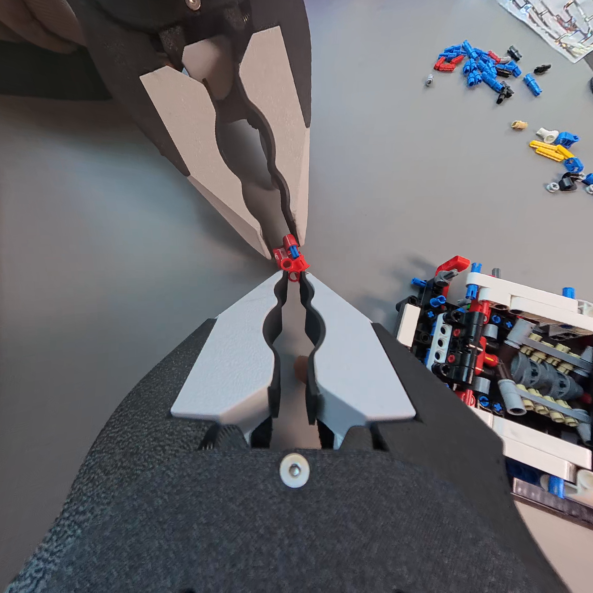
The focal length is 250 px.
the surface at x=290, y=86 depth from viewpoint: 121 millimeters
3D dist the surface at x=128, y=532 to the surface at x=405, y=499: 49 millimeters
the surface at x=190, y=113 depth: 115 millimeters
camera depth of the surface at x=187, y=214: 176 millimeters
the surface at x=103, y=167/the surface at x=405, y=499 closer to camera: The surface at x=405, y=499
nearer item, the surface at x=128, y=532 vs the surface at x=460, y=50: The surface at x=128, y=532
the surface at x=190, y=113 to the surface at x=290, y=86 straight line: 50 millimeters
